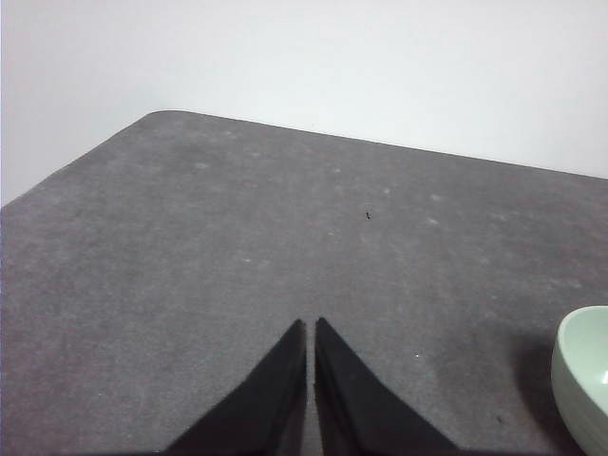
Lining up with the bowl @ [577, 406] — what's the left/right and up/down move for the gripper (cm)? -> Go 14.5 cm to the right and 10.3 cm down.
Robot, how far forward along the gripper's axis is the bowl from your fingertips (cm)? -> About 8.3 cm, forward only.
